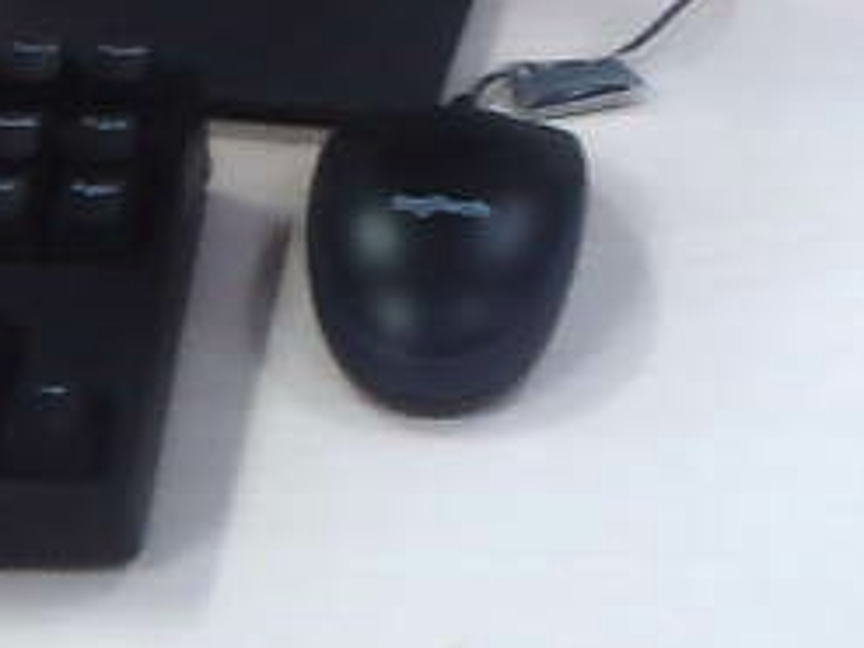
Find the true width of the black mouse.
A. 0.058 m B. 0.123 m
A. 0.058 m

